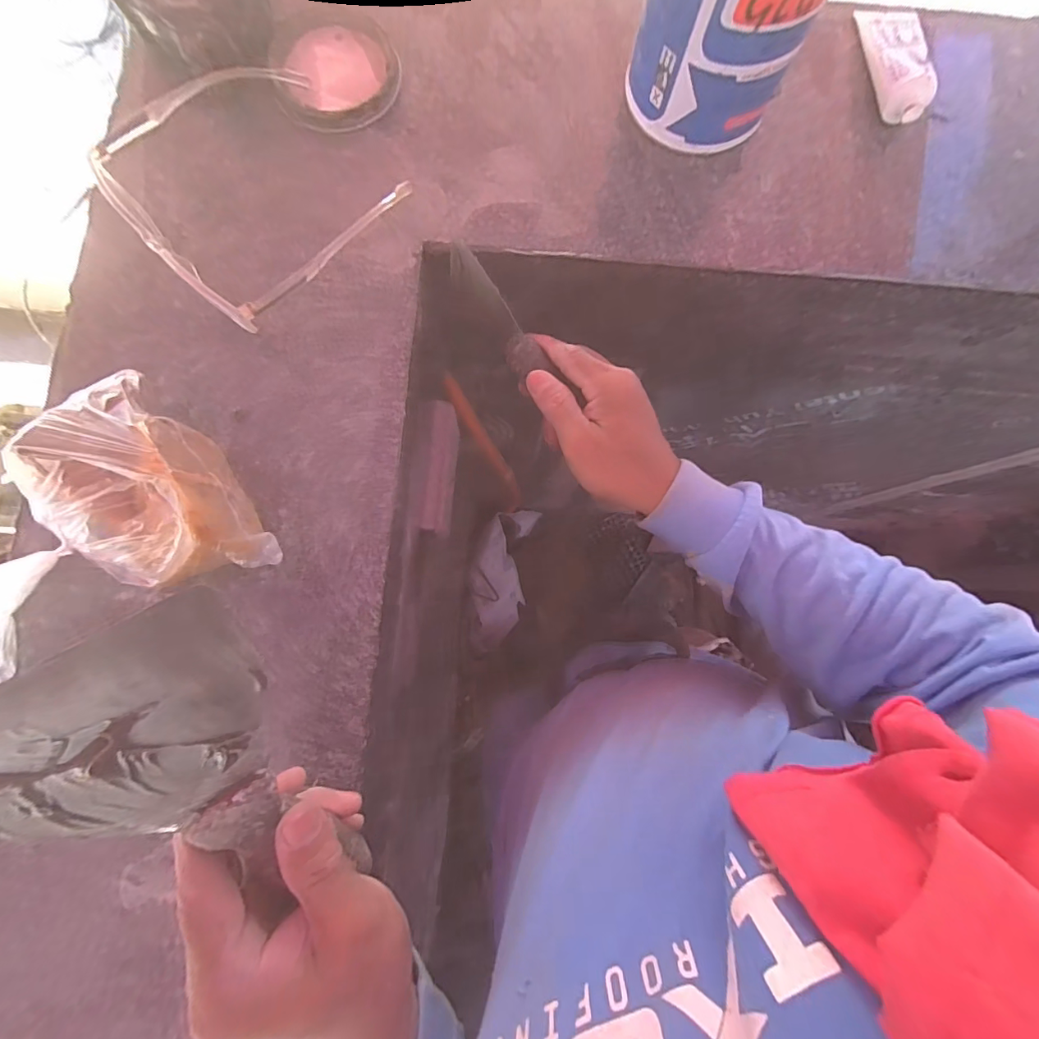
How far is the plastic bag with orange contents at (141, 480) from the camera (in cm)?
24.7
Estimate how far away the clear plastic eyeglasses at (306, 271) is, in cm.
29.2
